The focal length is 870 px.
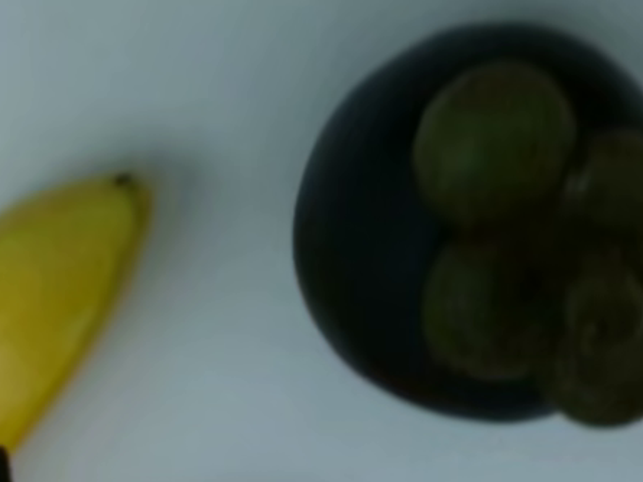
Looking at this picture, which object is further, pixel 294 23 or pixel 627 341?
pixel 294 23

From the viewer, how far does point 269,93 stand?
0.175m

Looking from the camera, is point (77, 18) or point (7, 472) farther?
point (77, 18)

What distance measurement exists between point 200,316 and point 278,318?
0.017m

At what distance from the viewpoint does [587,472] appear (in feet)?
0.675

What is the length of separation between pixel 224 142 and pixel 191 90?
12 mm

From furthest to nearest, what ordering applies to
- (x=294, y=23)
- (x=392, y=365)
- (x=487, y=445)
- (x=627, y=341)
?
(x=487, y=445) > (x=294, y=23) > (x=392, y=365) > (x=627, y=341)

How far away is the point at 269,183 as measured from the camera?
0.180m

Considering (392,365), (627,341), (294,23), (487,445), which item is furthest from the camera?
(487,445)

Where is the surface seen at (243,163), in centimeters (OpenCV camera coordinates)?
(-1.6, -1.6, 17.9)

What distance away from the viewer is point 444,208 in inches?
5.16

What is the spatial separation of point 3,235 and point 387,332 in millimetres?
76

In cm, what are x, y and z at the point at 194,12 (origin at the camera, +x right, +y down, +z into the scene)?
(-2.4, -4.4, 16.9)

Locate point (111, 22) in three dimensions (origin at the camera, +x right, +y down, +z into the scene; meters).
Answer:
(-0.040, -0.042, 0.169)

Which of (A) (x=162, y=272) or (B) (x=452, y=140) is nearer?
(B) (x=452, y=140)

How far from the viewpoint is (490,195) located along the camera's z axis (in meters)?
0.125

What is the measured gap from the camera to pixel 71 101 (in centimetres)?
17.4

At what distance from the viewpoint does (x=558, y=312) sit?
0.400 feet

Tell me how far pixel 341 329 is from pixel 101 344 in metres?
0.064

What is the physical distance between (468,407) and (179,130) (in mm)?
79

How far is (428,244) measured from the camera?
138 millimetres

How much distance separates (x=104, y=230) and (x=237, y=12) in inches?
1.93

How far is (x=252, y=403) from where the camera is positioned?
19.6 cm
